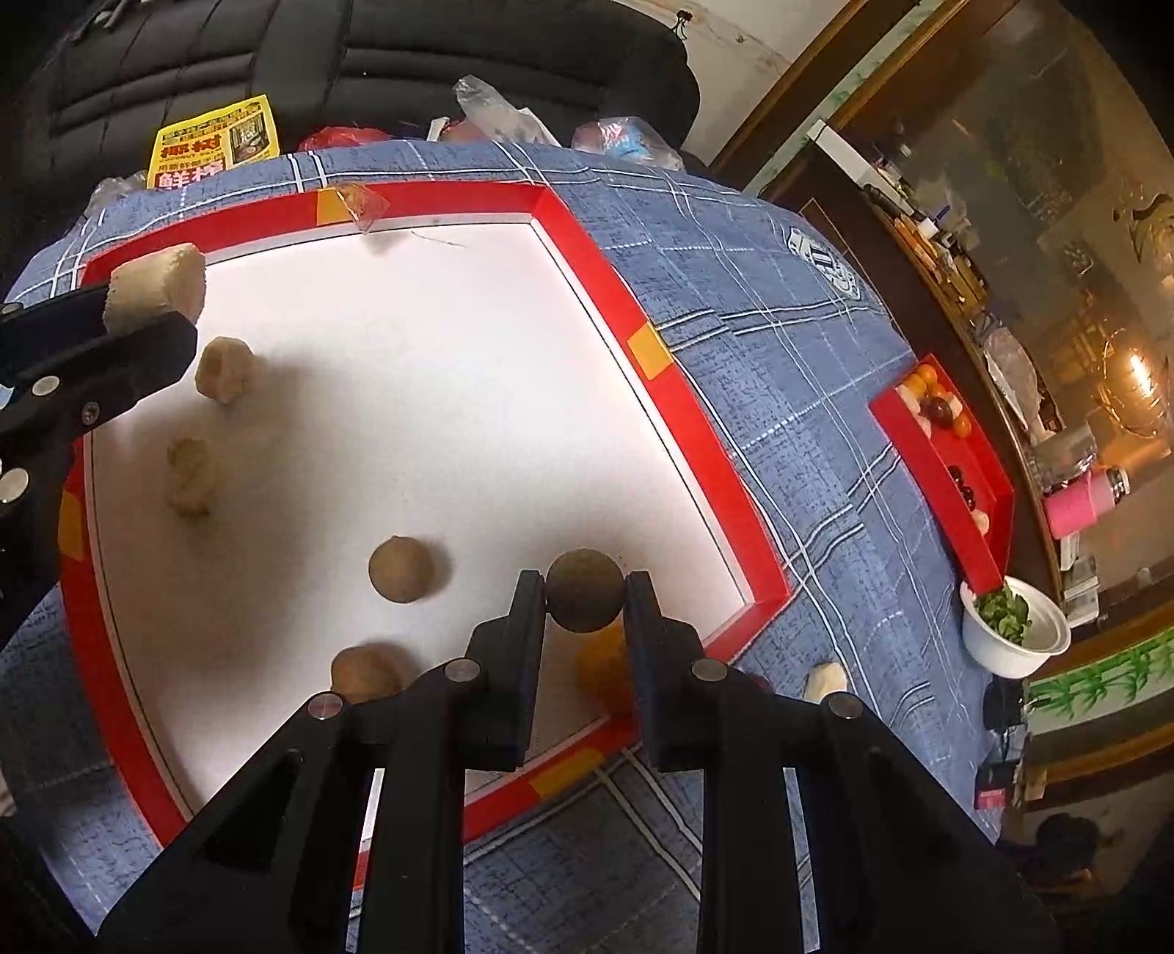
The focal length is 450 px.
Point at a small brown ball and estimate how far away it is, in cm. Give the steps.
Position in the image: (585, 581)
Edges: (585, 549), (585, 632)
Size in the image = 632 - 549 = 83 px
Real size ≈ 2.2 cm
Distance = focal length × real size / size in the image = 450 × 2.2 / 83 = 11.9 cm
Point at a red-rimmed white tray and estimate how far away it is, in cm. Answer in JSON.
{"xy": [467, 382], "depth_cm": 18.4}
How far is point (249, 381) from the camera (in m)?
0.137
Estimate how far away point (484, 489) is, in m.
0.169
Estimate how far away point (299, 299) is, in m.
0.162
